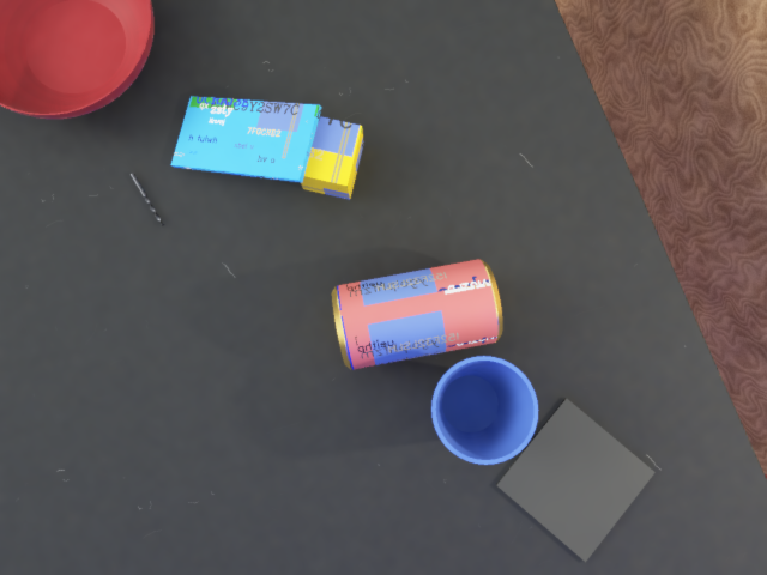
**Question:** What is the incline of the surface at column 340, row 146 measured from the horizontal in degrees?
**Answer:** About 0 deg.

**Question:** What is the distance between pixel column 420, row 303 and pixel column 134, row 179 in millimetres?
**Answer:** About 271 millimeters.

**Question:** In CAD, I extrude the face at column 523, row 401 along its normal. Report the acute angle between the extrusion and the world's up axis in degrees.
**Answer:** About 82 deg.

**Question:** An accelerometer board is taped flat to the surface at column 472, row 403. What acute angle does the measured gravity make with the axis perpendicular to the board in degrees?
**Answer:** About 0 deg.

